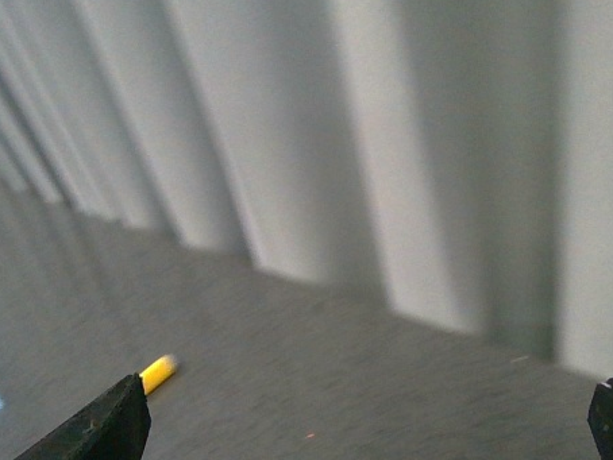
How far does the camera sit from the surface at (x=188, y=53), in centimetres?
It's about 43.3 centimetres away.

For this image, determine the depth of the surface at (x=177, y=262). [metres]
Looks like 0.683 metres.

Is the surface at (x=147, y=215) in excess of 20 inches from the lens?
yes

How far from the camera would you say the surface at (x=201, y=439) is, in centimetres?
Looks like 39.6 centimetres.

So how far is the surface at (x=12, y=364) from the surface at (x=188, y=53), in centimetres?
I get 37.0 centimetres.

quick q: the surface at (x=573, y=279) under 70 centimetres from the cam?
yes

